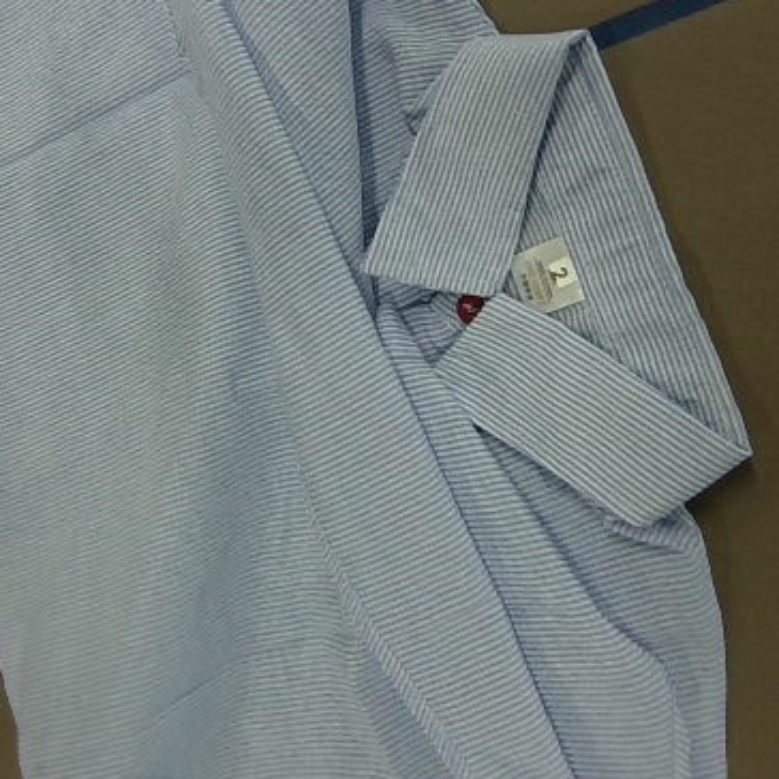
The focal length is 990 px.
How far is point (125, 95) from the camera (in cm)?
46.1
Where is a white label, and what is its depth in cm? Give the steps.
Location: (544, 270)
Edges: (535, 247), (558, 310)
Size in pixels = √((558 − 535)² + (310 − 247)²) = 67 px
True size ≈ 2.5 cm
Distance = focal length × true size / size in pixels = 990 × 2.5 / 67 = 36.9 cm
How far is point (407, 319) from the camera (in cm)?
39.3
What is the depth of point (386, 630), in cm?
39.9
